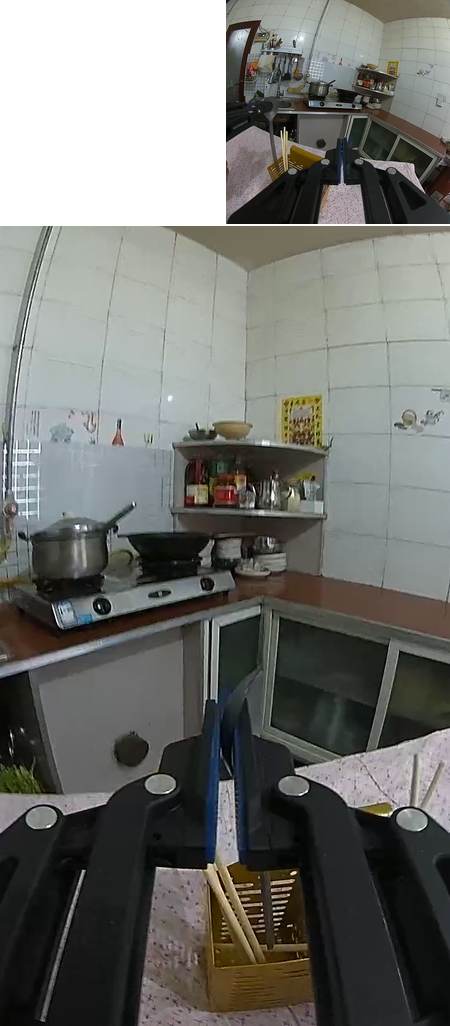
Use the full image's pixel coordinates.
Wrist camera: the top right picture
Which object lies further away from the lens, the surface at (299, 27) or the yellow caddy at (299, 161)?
surface at (299, 27)
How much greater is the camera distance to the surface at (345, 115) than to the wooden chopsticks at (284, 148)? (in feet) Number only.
3.4
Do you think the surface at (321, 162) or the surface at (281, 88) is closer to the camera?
surface at (321, 162)
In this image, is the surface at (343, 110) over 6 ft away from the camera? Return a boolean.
False
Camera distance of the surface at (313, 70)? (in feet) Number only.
4.7
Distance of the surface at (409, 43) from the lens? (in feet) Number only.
4.0
